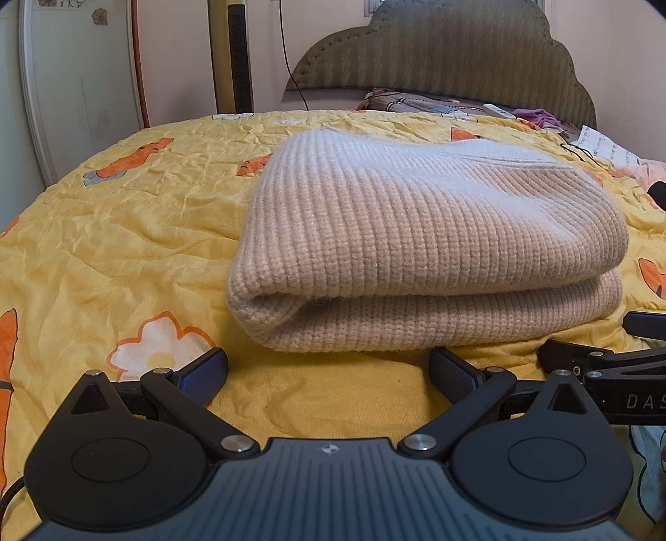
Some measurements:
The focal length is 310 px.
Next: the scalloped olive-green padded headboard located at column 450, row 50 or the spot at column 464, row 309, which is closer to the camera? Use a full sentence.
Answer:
Between the scalloped olive-green padded headboard located at column 450, row 50 and the spot at column 464, row 309, the one that comes first in depth is the spot at column 464, row 309.
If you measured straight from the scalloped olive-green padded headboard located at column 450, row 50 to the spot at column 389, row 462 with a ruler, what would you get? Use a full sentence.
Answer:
The 3D distance between the scalloped olive-green padded headboard located at column 450, row 50 and the spot at column 389, row 462 comes to 1658 millimetres.
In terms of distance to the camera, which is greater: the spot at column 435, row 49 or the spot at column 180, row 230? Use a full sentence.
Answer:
In terms of distance to the camera, between the spot at column 435, row 49 and the spot at column 180, row 230 the larger belongs to the spot at column 435, row 49.
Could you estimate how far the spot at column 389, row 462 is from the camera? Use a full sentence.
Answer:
In this image, the depth of the spot at column 389, row 462 is roughly 55 millimetres.
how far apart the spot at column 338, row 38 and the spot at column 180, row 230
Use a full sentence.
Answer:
The spot at column 338, row 38 and the spot at column 180, row 230 are 1338 millimetres apart.
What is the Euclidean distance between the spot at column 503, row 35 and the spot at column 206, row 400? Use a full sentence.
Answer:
Between the spot at column 503, row 35 and the spot at column 206, row 400, the distance is 1864 millimetres.
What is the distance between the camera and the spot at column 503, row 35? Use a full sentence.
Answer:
In camera coordinates, the spot at column 503, row 35 has a depth of 1051 millimetres.
